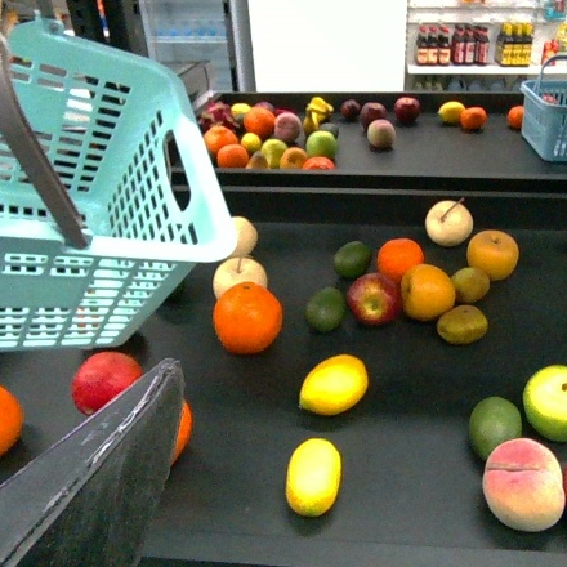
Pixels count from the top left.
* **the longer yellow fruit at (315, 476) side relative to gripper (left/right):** Left
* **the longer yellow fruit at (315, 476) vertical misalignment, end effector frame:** Down: 36.5 centimeters
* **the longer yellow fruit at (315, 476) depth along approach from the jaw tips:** 25.7 centimeters
